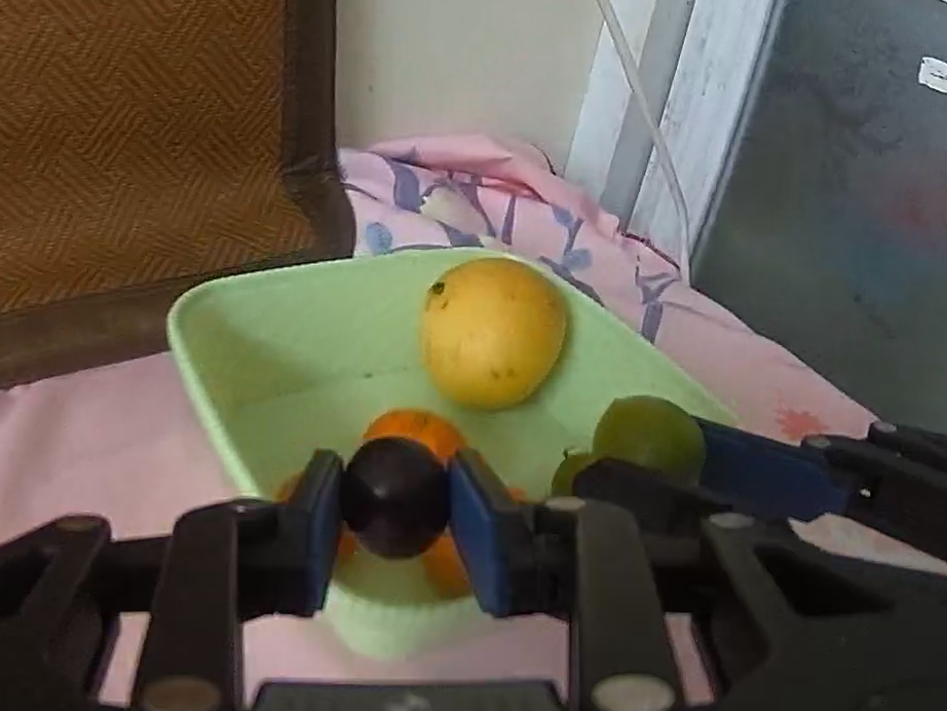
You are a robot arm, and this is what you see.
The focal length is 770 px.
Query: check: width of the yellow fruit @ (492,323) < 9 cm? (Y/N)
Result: Y.
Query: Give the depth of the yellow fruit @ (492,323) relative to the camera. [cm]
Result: 29.9 cm.
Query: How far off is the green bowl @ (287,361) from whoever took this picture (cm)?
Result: 31.9 cm.
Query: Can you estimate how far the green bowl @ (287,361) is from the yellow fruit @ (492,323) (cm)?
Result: 8.8 cm.
